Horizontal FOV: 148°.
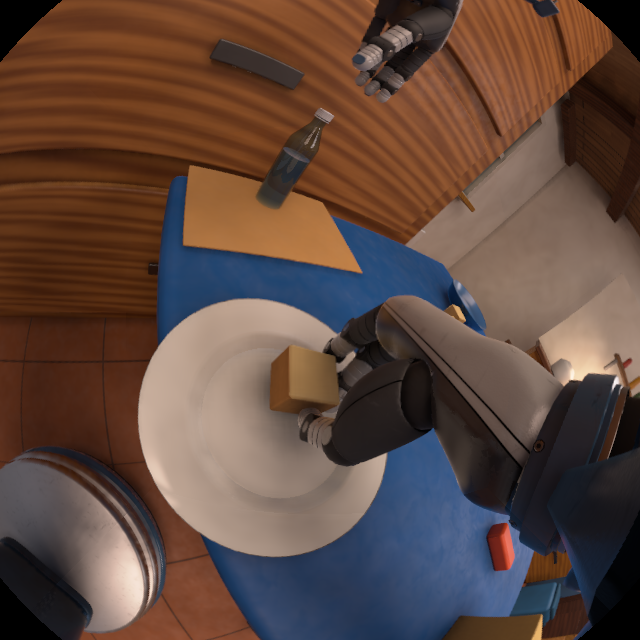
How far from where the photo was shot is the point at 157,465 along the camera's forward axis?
0.138 meters

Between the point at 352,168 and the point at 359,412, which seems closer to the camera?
the point at 359,412

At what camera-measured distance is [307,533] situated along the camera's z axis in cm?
16.8

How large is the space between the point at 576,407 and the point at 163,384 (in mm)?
249

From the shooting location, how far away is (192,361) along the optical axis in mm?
206

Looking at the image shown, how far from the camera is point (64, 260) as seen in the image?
455 millimetres

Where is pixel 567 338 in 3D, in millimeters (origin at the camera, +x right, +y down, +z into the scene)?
(2723, 204, 1744)

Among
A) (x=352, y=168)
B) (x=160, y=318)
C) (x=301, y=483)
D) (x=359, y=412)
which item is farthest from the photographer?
(x=352, y=168)

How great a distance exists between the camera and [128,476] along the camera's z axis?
0.557m

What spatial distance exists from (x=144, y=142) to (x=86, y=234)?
1.064 feet

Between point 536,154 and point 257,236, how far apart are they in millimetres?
3200

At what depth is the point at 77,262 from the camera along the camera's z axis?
1.615ft

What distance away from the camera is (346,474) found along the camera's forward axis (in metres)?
0.231

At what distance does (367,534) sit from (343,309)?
13.12 inches

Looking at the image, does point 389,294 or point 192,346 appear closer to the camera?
point 192,346

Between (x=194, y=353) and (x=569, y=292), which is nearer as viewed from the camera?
(x=194, y=353)

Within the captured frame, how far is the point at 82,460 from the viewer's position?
40.2cm

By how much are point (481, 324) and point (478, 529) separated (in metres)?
0.676

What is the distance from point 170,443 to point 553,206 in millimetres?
4028

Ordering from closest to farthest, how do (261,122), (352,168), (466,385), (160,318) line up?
(466,385), (160,318), (261,122), (352,168)

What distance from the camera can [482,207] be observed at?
7.248ft

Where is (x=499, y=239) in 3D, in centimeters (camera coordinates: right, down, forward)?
(250.2, -112.2, 269.2)

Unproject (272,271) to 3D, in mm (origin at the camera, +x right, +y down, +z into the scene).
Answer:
(-71, -72, 359)
